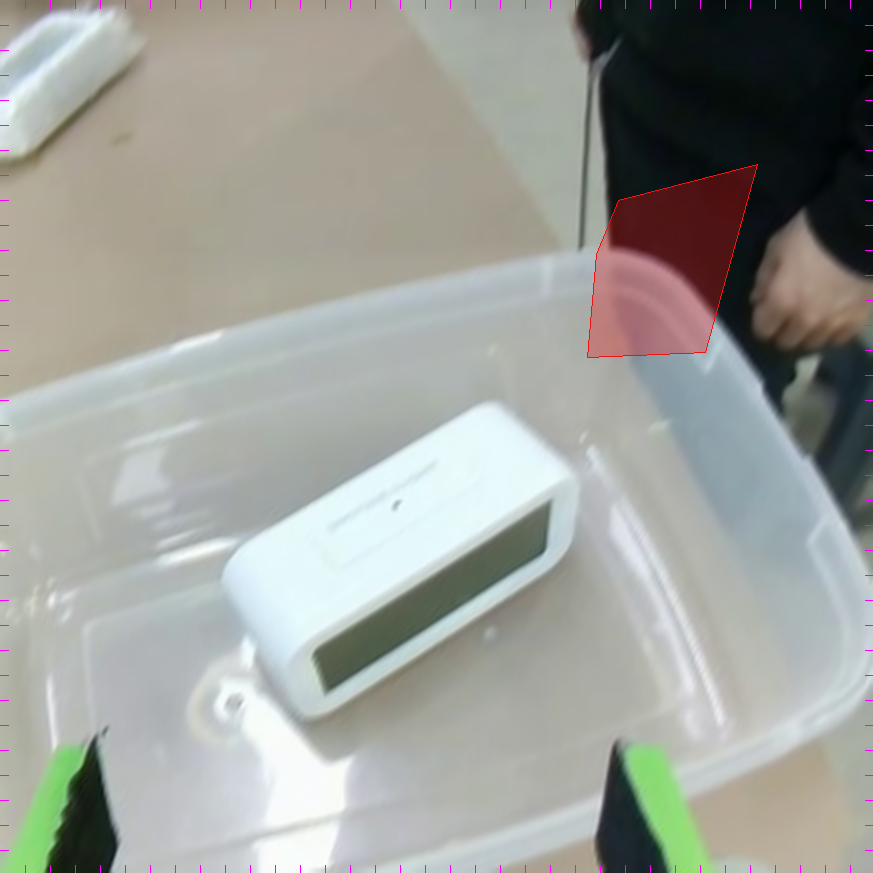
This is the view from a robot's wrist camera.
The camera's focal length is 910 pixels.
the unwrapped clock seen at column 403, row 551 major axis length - 0.132 m
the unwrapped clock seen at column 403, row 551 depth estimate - 0.320 m
